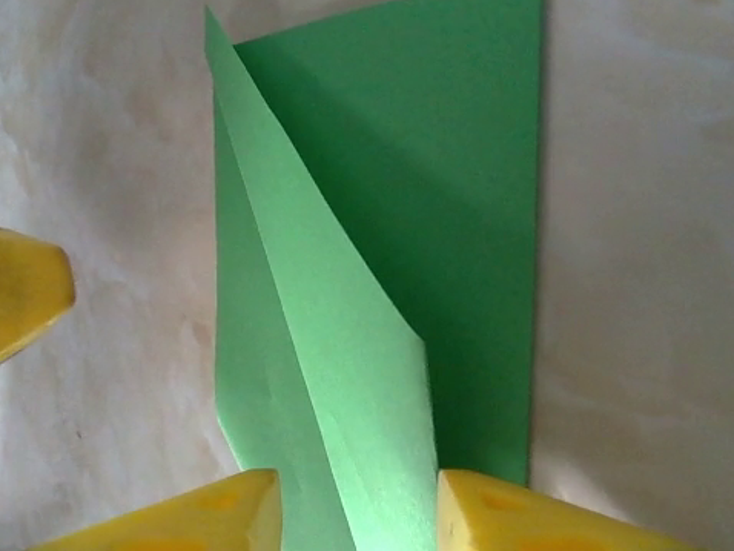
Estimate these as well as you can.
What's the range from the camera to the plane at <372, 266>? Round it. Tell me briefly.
The z-distance from the camera to the plane at <372, 266> is 5 in.
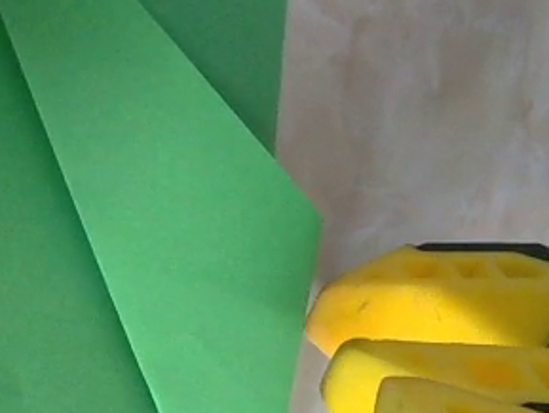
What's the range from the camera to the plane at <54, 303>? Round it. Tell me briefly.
The z-distance from the camera to the plane at <54, 303> is 6 in.
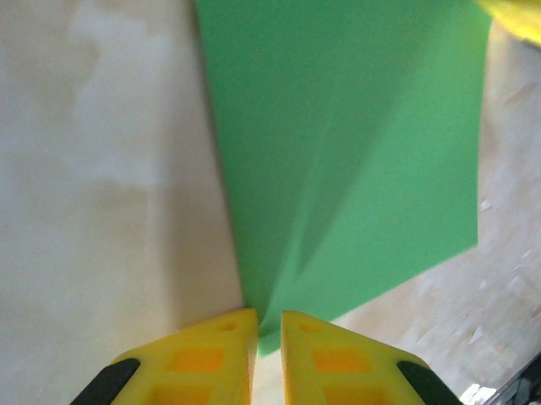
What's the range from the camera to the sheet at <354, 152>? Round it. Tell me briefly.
The z-distance from the camera to the sheet at <354, 152> is 4 in.
